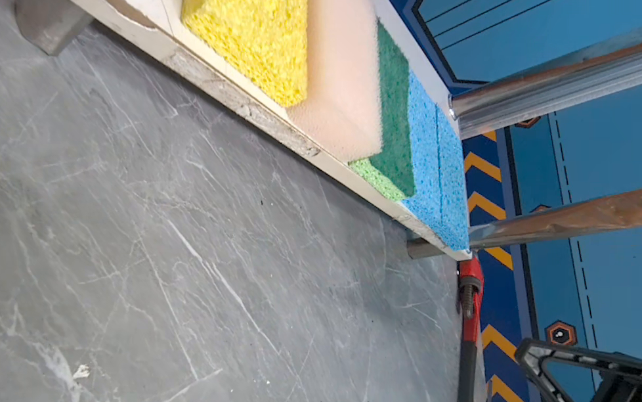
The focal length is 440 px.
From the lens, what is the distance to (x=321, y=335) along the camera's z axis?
345 millimetres

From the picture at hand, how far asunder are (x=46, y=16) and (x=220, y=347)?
0.179 m

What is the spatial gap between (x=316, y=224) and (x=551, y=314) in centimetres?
58.4

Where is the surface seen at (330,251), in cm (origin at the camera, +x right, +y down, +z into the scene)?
(0.6, 4.2, 38.2)

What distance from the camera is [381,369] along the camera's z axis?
0.417 meters

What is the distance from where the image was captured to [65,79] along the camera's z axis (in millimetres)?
205

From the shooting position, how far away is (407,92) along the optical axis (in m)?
0.375

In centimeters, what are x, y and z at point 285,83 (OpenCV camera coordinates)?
(-1.9, -5.4, 22.8)

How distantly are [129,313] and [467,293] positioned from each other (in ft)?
1.848

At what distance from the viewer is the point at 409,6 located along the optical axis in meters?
0.742

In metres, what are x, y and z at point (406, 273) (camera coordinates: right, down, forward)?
(0.094, 0.080, 0.517)

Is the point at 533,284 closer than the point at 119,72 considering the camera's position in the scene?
No

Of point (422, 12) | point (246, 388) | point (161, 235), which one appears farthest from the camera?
point (422, 12)

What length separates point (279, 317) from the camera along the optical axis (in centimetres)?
30.4

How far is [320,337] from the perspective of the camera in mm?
343

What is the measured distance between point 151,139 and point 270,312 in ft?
0.434

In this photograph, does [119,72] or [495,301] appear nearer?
[119,72]

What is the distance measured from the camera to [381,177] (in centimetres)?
31.7

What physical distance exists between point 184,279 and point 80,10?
132mm

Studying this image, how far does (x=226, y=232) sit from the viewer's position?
27.7cm

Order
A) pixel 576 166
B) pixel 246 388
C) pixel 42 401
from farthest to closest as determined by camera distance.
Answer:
pixel 576 166
pixel 246 388
pixel 42 401

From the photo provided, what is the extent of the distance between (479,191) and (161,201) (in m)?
0.814

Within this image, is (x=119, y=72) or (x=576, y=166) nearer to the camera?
(x=119, y=72)
